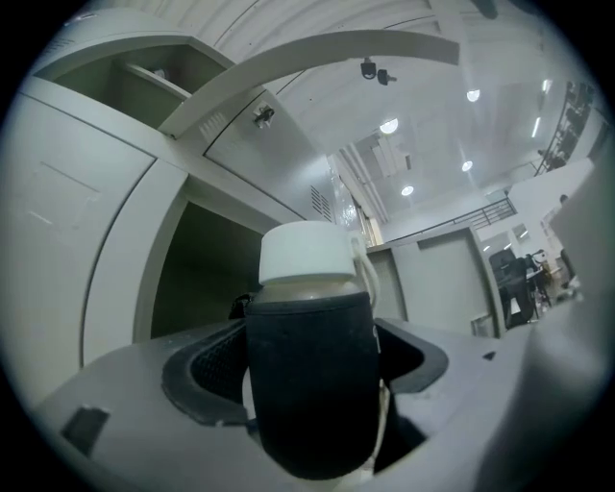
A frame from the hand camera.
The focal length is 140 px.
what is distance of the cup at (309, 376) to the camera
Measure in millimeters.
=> Roughly 73 millimeters from the viewpoint.
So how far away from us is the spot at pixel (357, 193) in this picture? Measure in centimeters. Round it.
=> 459 centimeters from the camera.
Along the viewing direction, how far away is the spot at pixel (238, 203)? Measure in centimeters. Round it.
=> Depth: 13 centimeters.
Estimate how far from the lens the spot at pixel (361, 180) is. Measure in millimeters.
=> It's roughly 4197 millimeters from the lens.
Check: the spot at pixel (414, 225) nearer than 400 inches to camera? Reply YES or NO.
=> YES
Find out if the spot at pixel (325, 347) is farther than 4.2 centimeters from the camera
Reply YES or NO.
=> YES
